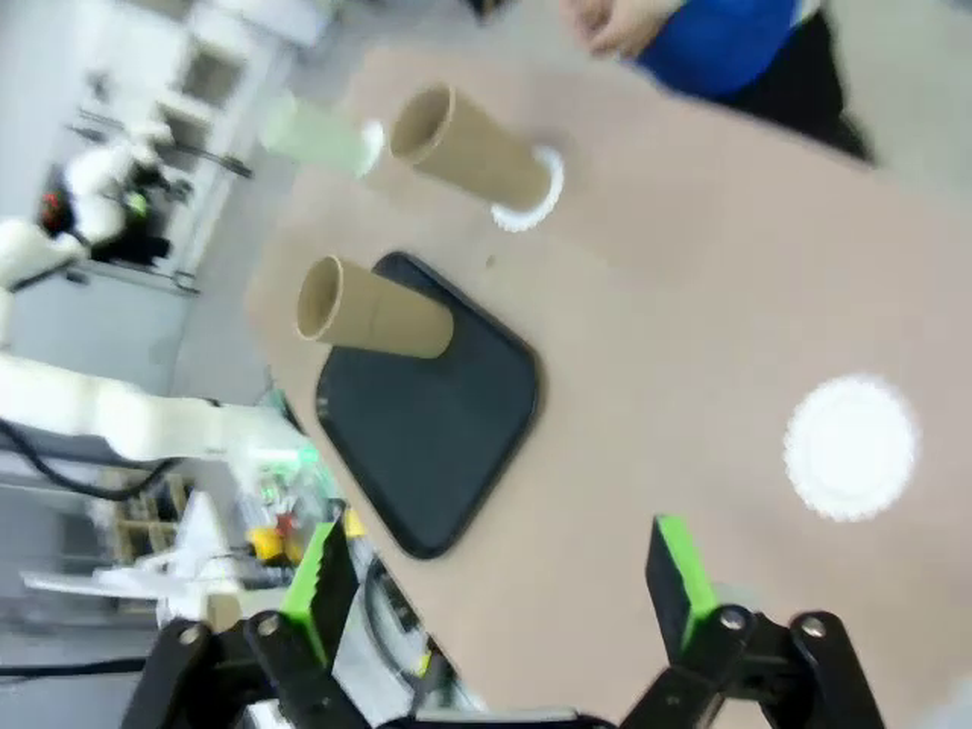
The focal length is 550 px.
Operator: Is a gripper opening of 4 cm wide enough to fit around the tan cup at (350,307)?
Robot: No
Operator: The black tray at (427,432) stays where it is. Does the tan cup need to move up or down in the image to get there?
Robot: down
